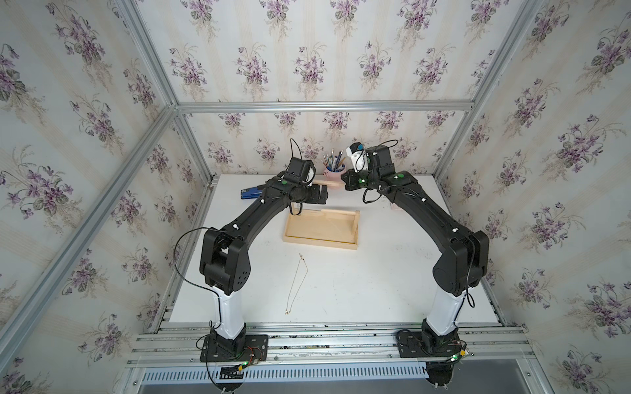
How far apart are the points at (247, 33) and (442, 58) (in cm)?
68.8
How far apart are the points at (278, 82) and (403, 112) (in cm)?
53.1
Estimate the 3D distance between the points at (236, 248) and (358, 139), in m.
0.824
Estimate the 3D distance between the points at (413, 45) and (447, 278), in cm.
78.0
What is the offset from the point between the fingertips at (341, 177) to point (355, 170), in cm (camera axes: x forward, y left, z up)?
-10.9, -3.3, 1.2
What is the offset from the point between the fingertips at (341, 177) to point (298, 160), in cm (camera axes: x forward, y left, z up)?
-16.6, 14.0, 3.2
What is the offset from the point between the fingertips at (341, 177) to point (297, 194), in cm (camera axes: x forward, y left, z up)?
-19.6, 14.1, -6.7
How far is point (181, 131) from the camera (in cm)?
101.0
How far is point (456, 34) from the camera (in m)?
0.814
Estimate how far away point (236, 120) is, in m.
1.034
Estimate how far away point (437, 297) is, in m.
0.591
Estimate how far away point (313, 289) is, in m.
0.868
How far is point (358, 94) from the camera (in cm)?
96.3
